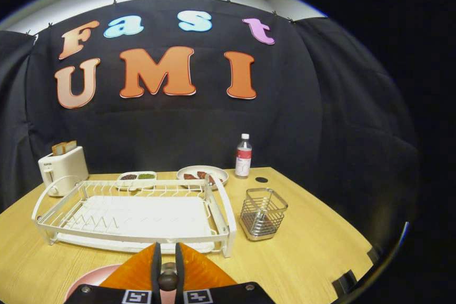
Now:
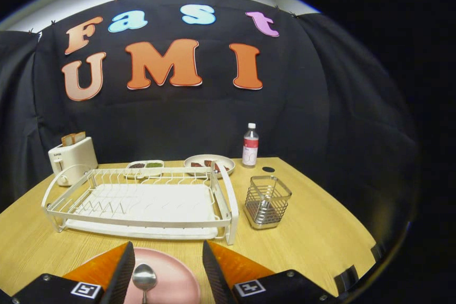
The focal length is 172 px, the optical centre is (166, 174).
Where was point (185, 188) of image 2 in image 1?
[179, 201]
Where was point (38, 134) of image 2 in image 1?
[28, 141]
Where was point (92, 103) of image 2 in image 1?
[84, 110]
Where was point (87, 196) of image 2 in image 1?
[79, 209]
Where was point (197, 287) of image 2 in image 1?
hidden
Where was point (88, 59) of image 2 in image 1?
[81, 65]
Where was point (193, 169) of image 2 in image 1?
[187, 182]
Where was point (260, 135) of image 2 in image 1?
[254, 145]
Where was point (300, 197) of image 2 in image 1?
[295, 207]
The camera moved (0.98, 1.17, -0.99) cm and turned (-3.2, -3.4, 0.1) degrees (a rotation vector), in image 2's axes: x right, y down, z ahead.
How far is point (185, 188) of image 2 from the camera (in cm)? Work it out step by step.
Same point in image 1: (179, 201)
Lens distortion: small
Corrected for the turn = (179, 201) rotated by (3.2, 3.4, -0.1) degrees = (189, 191)
Parallax in x = 189 - 185 = 4 px, too small to triangulate
Estimated depth ≈ 49.4 cm
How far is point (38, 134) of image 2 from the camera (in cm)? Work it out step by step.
Same point in image 1: (28, 141)
Lens distortion: too large to triangulate
Estimated depth ≈ 78.5 cm
